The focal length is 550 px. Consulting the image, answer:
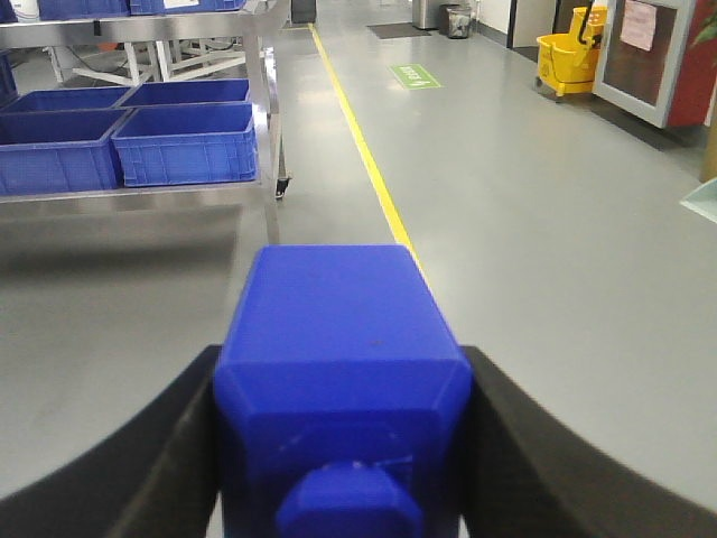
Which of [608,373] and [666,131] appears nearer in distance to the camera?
[608,373]

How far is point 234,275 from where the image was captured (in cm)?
195.5

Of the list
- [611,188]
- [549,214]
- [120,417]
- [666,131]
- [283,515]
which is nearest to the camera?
[283,515]

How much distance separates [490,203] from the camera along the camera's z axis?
238.1 cm

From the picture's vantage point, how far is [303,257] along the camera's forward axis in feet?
0.512

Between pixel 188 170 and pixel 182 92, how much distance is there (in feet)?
1.594

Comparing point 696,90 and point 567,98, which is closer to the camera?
point 696,90

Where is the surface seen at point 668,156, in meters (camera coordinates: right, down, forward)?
(1.584, -0.435, 2.749)

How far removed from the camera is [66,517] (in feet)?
0.205

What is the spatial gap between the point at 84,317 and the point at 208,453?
187.2 cm

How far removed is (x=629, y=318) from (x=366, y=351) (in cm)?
182.0

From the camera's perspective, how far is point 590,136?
3.013 m

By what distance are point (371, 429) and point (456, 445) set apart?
0.70 inches

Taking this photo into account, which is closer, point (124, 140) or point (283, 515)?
point (283, 515)

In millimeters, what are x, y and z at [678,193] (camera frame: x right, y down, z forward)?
(1427, -221, 2403)

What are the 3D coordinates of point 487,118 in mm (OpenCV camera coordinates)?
(848, -757, 3325)

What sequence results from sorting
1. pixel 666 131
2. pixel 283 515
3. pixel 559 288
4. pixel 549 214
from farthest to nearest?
pixel 666 131, pixel 549 214, pixel 559 288, pixel 283 515

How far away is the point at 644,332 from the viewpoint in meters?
1.637

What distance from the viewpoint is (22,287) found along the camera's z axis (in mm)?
1928

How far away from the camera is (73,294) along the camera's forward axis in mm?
1887

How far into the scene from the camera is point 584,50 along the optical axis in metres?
3.363

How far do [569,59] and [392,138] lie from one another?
4.253ft
